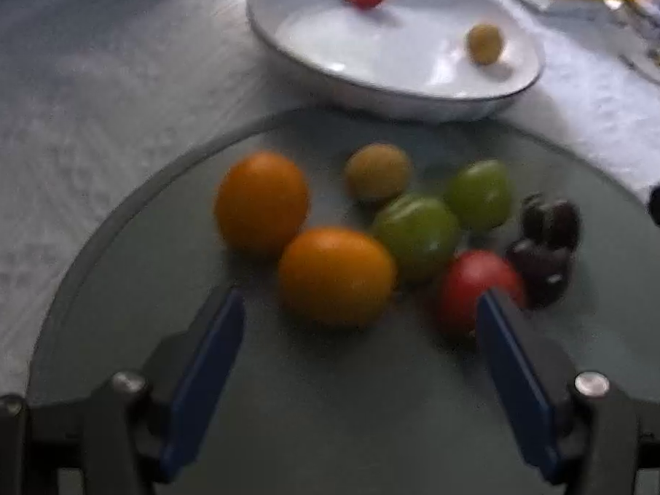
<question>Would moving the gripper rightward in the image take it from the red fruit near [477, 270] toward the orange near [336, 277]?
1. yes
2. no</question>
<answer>2. no</answer>
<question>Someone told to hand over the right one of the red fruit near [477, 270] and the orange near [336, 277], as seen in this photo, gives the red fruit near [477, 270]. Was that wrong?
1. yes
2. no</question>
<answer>2. no</answer>
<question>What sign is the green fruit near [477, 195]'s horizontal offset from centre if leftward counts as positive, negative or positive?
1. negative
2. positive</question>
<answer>1. negative</answer>
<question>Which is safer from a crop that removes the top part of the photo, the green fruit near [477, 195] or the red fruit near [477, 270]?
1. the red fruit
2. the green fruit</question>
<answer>1. the red fruit</answer>
